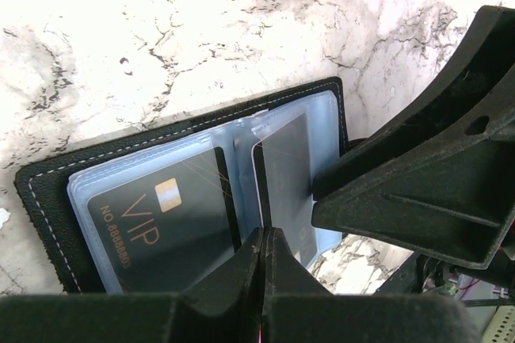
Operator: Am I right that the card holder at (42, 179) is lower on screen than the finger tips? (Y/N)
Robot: N
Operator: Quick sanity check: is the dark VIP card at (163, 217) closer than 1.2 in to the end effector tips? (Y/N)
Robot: N
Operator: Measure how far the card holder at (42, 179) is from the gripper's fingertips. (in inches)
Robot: 3.3 in
